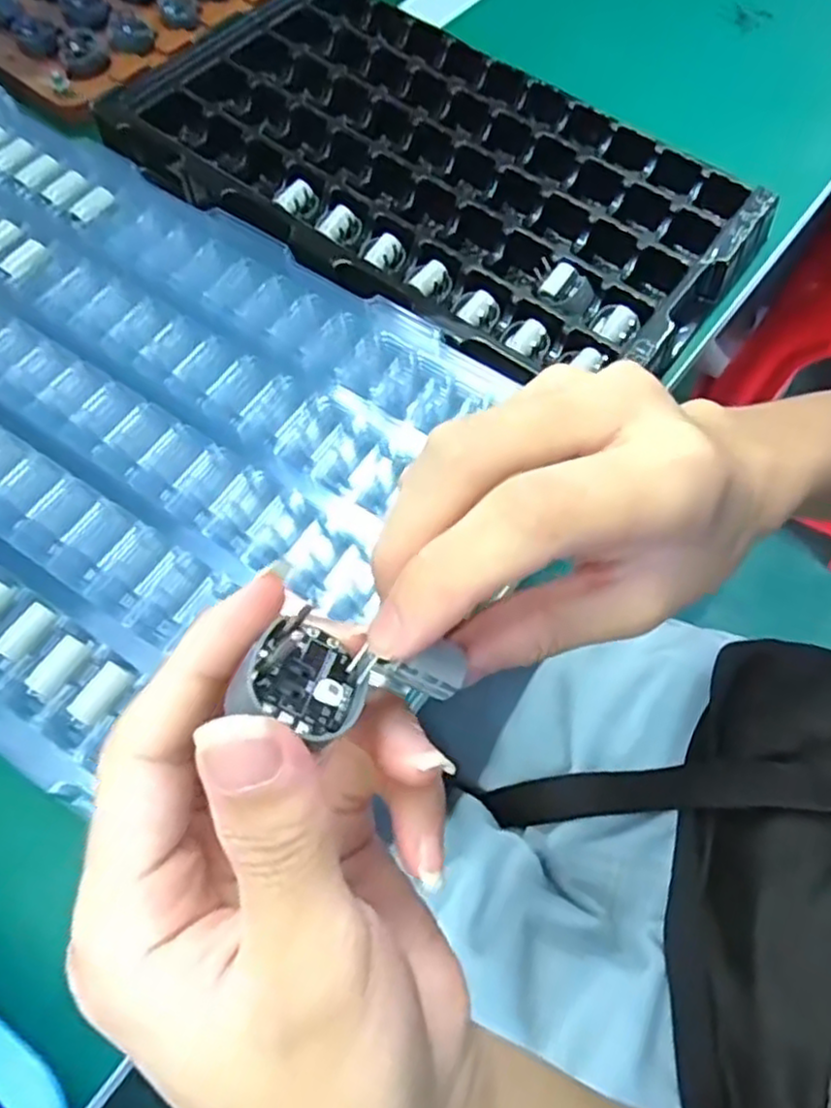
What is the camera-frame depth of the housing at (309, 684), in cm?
15.2
